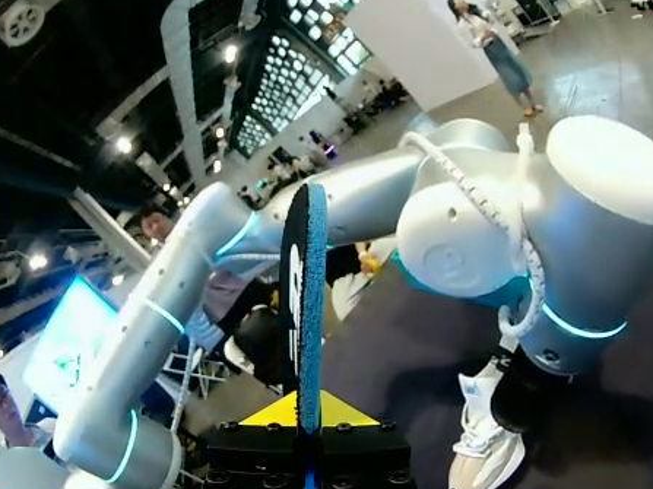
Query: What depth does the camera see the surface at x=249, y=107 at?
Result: 7.25 metres
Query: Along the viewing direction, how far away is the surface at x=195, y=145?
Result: 7.01 metres
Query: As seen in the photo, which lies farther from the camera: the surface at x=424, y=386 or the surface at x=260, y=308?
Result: the surface at x=260, y=308
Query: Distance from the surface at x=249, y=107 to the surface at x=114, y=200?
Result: 4.12 metres
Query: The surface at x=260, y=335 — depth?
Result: 1.65 metres
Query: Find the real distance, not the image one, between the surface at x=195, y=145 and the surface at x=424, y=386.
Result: 7.84 metres
